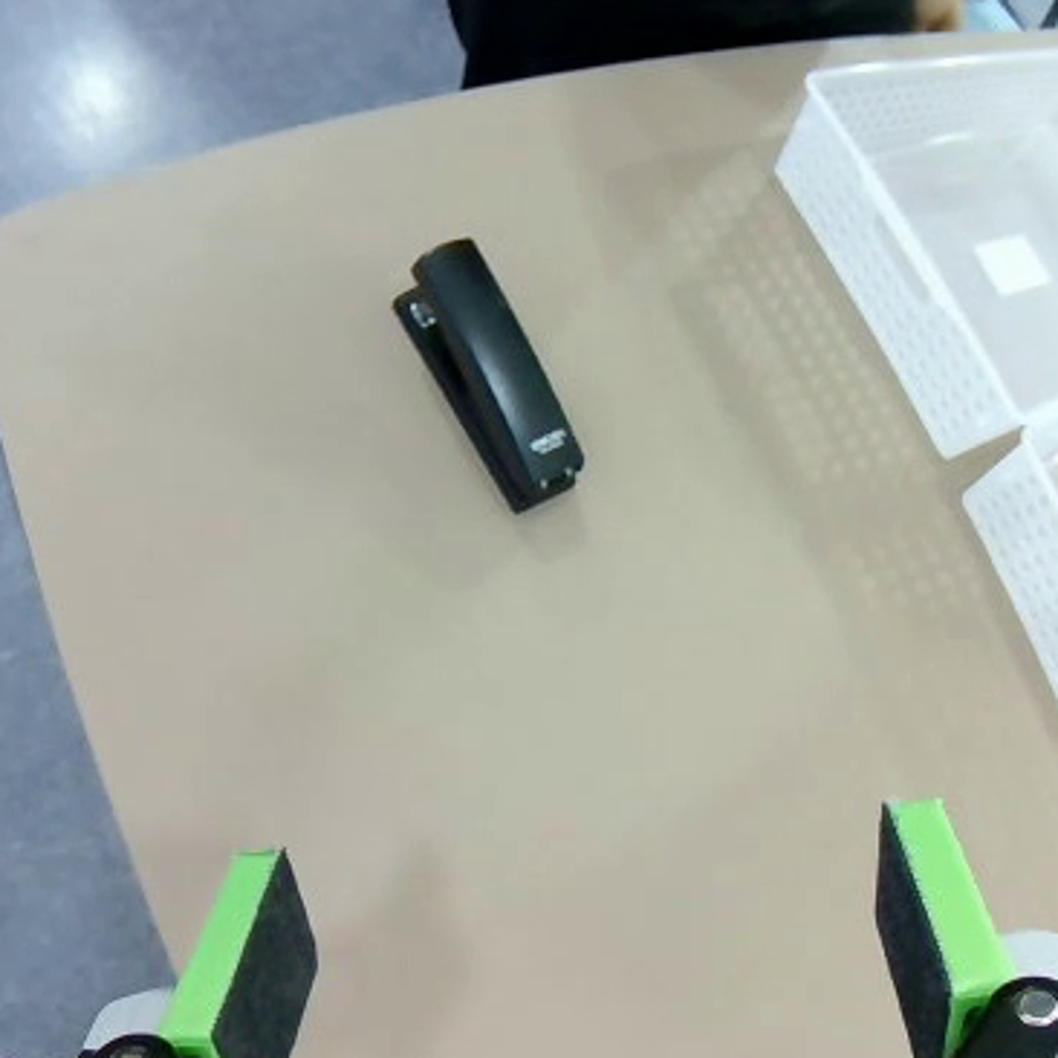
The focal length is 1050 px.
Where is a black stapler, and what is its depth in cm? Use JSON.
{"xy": [461, 322], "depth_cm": 43.6}
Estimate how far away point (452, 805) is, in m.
0.426
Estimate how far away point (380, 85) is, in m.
1.654
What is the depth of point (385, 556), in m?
0.453
